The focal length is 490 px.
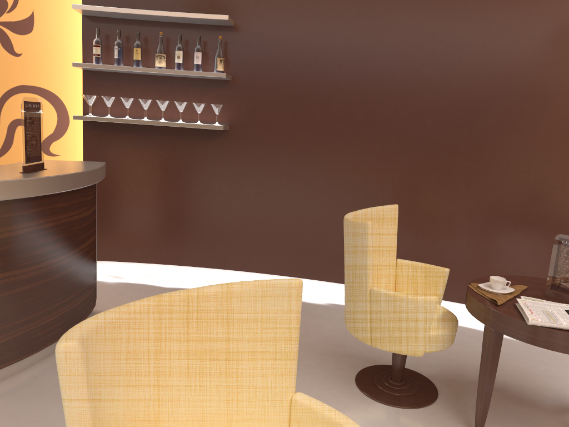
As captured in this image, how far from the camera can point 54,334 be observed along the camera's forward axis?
9.61ft

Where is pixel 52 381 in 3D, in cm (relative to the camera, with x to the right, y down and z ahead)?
(-127, 92, 269)

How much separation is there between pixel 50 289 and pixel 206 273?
1.93 m

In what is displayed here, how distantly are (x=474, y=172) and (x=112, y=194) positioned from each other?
311cm

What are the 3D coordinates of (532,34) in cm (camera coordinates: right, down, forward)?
(182, -131, 362)

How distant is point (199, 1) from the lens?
4151mm

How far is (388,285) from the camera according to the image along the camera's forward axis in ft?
10.2

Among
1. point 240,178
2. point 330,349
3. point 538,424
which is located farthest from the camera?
point 240,178

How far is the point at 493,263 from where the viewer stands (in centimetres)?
395

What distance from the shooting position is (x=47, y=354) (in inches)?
116

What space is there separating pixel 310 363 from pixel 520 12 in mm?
2936

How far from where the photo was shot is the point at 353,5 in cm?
398

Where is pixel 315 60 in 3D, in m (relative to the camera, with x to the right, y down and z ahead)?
(0.26, -1.27, 4.12)

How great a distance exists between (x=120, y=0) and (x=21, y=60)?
1.37 m

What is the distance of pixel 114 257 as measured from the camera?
4.55 metres

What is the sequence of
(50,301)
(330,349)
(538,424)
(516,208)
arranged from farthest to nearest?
(516,208), (330,349), (50,301), (538,424)

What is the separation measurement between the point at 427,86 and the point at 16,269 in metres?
3.15

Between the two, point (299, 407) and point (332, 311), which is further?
point (332, 311)

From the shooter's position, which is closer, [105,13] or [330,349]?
[330,349]

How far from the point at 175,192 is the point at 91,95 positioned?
3.48ft

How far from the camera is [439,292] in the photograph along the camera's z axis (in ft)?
9.76

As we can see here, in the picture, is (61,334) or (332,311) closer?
(61,334)

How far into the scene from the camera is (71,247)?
3015 mm
